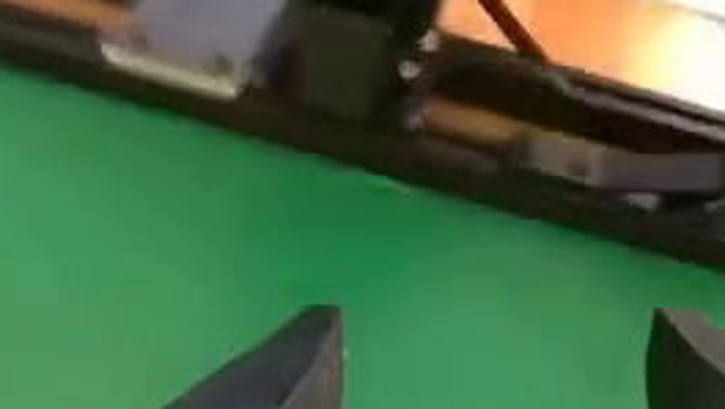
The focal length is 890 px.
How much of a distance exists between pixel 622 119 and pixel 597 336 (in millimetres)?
97

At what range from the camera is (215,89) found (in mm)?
319

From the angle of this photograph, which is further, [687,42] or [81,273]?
[687,42]

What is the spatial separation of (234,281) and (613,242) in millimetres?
140

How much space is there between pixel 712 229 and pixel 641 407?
0.238 ft

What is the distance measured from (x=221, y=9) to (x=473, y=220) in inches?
4.92

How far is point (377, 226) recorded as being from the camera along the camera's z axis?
0.312 meters

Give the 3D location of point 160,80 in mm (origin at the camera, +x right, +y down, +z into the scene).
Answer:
(-71, -44, 321)

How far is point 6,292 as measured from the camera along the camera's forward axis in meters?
0.271

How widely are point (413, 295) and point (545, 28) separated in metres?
0.172

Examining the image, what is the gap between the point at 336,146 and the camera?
324 millimetres

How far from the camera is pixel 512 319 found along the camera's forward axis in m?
0.295

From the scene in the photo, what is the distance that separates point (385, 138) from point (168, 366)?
111mm

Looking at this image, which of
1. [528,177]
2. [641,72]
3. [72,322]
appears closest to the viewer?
[72,322]

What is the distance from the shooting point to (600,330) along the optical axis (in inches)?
11.77

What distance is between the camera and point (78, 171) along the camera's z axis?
1.004 feet

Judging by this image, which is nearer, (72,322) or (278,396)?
(278,396)

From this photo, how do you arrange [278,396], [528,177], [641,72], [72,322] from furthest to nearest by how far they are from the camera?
[641,72] > [528,177] > [72,322] > [278,396]

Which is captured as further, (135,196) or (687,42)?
(687,42)

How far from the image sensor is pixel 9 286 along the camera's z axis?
272 millimetres

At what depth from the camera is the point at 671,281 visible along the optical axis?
12.53 inches

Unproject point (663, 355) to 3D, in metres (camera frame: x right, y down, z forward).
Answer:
(0.034, 0.017, 0.099)

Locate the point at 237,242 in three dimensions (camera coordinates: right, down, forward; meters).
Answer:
(-0.041, 0.013, 0.297)
